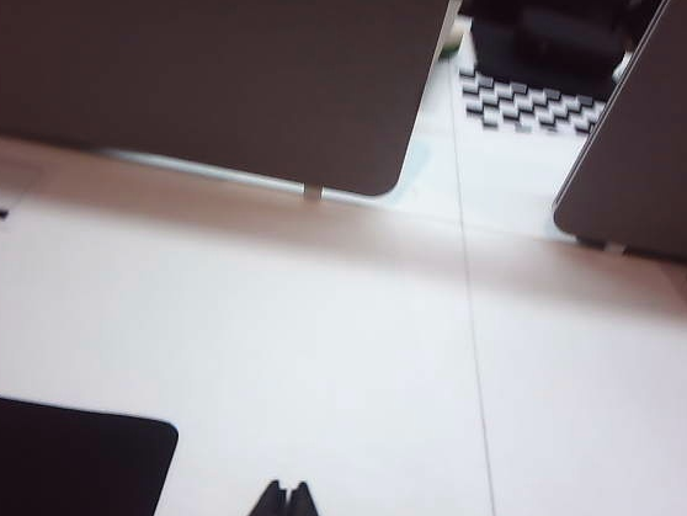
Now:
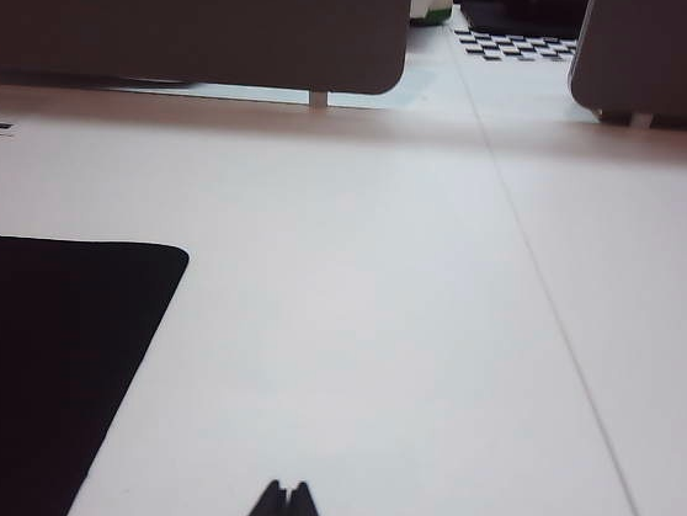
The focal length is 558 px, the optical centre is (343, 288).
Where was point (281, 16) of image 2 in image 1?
[284, 125]
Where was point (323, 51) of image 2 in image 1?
[322, 158]
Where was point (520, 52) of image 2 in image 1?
[519, 116]
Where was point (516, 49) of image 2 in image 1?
[516, 111]
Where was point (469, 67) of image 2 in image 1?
[466, 137]
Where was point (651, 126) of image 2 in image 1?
[624, 253]
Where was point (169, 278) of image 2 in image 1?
[159, 462]
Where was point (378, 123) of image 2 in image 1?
[368, 230]
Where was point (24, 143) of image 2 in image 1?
[22, 243]
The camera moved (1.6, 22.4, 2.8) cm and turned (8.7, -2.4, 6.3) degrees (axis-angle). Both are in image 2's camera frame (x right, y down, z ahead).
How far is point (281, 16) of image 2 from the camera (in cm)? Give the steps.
Match in image 1: (284, 125)
Lens distortion: small
With the camera's turn undone = (284, 125) rotated by (-8.7, 2.4, -6.3) degrees = (297, 220)
Shift in y = 220 - 16 = 204 px
Pixels from centre = 220 - 288 = -68 px
Depth = (focal length * move down - pixels from centre * move ahead) / shift = (558 * 22.4 - (-68) * 2.8) / 204 = (12499.2 - (-190.4)) / 204 = 12689.6 / 204 = 62.2 cm
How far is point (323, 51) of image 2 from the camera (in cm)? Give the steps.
Match in image 1: (322, 158)
Lens distortion: small
With the camera's turn undone = (322, 158) rotated by (-8.7, 2.4, -6.3) degrees = (336, 247)
Shift in y = 247 - 51 = 196 px
Pixels from centre = 247 - 288 = -41 px
Depth = (focal length * move down - pixels from centre * move ahead) / shift = (558 * 22.4 - (-41) * 2.8) / 196 = (12499.2 - (-114.8)) / 196 = 12614 / 196 = 64.4 cm
